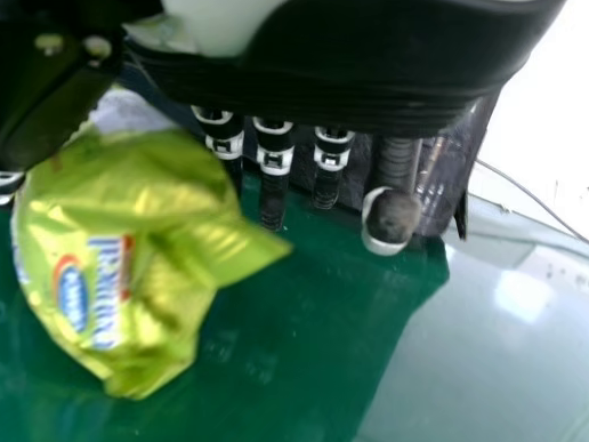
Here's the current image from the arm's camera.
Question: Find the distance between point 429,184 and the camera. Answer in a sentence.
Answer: The depth is 8.8 in.

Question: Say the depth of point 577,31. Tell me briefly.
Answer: Somewhere near 19.8 in.

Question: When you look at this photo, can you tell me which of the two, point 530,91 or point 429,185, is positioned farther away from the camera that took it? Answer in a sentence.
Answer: The more distant is point 530,91.

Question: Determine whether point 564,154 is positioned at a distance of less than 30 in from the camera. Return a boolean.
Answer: true

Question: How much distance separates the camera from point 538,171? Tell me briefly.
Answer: Maybe 22.6 in.

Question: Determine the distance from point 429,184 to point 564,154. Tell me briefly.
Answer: Estimated: 18.7 in.

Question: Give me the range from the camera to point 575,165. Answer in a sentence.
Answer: It's roughly 21.8 in from the lens.

